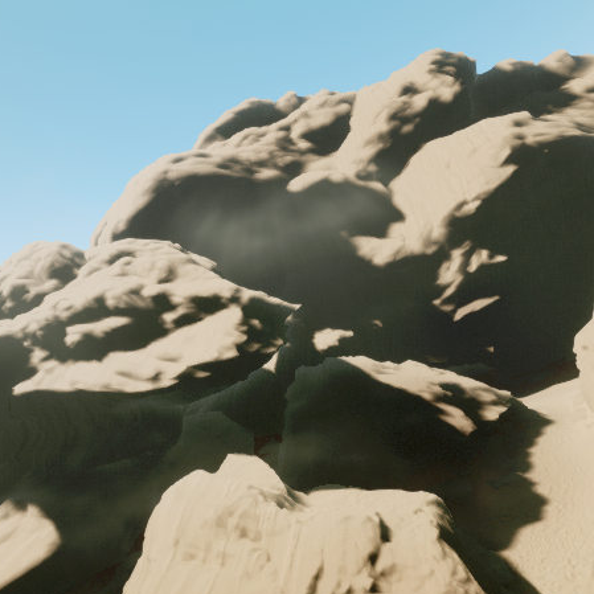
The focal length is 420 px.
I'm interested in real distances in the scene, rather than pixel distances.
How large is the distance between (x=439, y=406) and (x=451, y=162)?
49.3 metres

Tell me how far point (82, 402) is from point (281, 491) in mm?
19281

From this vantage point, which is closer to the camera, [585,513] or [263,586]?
[263,586]

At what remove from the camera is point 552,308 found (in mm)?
61684

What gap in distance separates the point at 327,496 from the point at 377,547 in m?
7.05

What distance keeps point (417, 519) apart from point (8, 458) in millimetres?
32939

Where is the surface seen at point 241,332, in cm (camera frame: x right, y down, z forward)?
(-417, 258, 3243)

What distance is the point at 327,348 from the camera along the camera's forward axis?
62.8 m

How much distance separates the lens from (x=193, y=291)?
36.4m

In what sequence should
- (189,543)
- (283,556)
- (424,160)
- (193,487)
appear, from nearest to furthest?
(283,556)
(189,543)
(193,487)
(424,160)

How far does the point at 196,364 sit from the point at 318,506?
1266 centimetres

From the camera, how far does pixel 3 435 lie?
1420 inches

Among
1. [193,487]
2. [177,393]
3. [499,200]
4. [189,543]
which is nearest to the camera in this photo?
[189,543]

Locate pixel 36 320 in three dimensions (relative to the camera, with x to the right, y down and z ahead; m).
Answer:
(-22.70, 1.92, 37.86)

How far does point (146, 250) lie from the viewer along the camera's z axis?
43.1 metres

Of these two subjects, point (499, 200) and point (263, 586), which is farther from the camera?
point (499, 200)

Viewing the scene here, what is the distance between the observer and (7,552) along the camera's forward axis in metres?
27.0

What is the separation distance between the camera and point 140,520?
34.2m

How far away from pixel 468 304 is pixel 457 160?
24388 mm

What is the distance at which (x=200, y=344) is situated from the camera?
32.0 metres

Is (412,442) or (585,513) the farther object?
(412,442)

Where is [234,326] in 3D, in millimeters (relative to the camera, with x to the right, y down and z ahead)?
(-4731, 2110, 32834)

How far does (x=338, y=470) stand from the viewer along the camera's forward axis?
35277 millimetres
